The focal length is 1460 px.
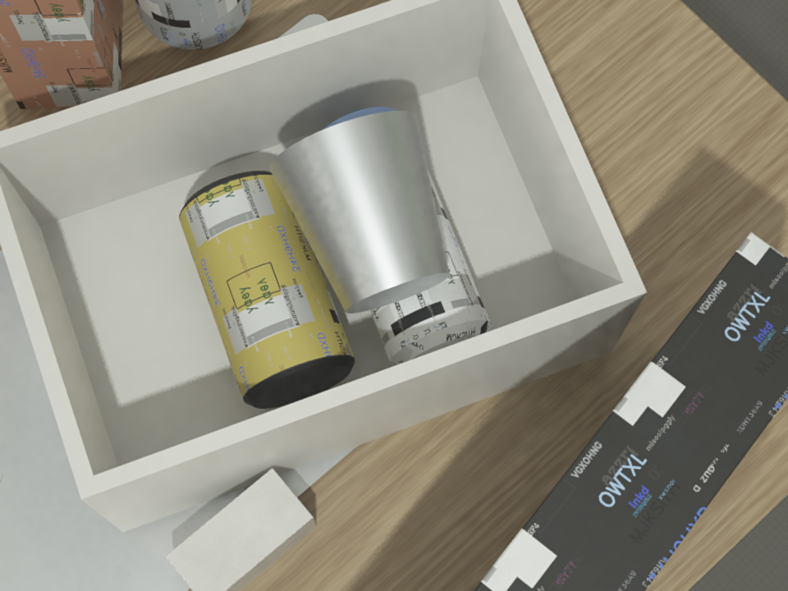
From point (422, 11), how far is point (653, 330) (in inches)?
9.16

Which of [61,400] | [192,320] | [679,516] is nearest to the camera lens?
[679,516]

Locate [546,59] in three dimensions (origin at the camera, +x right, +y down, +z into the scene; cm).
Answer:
(9.5, -14.7, 91.1)

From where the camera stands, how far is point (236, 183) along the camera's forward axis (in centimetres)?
81.2

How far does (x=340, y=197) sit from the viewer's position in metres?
0.743

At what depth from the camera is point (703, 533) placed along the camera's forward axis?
2.713 feet

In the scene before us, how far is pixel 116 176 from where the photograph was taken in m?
0.847

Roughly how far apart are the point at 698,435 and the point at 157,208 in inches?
15.12

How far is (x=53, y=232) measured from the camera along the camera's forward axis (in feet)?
2.863

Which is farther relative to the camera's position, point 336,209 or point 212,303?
point 212,303

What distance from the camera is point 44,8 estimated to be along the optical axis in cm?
77.7

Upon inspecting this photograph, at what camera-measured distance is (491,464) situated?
83.7cm

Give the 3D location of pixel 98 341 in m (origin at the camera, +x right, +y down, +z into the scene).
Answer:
(-0.173, 0.027, 0.853)

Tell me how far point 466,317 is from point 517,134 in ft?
0.408

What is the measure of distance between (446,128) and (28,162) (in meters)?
0.254

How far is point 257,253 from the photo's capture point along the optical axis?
31.50 inches
